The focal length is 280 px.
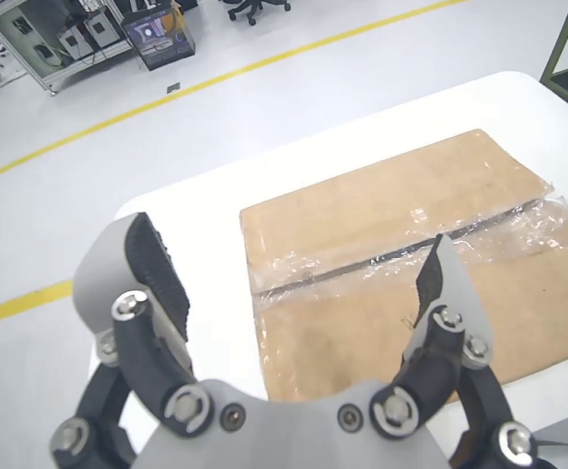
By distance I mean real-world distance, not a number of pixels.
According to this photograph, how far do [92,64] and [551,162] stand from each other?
355.3 centimetres

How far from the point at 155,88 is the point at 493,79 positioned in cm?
244.1

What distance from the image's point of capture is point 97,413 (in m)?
0.07

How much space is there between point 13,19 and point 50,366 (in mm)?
3058

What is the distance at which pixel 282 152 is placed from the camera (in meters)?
0.62

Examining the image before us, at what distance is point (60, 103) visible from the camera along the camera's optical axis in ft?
8.41

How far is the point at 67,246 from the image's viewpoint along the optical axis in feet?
5.03

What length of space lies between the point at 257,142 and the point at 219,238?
3.864 ft

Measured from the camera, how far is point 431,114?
55.6cm

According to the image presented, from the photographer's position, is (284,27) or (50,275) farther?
(284,27)

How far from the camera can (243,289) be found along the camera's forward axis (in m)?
0.47

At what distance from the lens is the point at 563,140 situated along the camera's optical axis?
0.45 m

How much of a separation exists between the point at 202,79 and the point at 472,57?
191.2 cm

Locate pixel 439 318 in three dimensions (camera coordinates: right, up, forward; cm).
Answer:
(4.8, -2.6, 8.3)

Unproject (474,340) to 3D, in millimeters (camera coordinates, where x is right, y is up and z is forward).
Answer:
(57, -32, 80)

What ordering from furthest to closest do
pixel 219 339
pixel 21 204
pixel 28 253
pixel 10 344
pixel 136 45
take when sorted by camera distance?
pixel 136 45 > pixel 21 204 > pixel 28 253 > pixel 10 344 > pixel 219 339

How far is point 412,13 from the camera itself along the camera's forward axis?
1.97m

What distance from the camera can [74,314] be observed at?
1.30 metres

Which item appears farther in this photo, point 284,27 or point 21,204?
point 284,27

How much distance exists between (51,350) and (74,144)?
159.7cm

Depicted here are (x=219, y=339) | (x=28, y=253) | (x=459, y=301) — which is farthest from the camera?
(x=28, y=253)

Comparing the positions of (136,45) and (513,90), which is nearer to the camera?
(513,90)

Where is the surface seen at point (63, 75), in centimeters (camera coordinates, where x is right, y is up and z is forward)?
(-219.5, 156.8, 260.5)
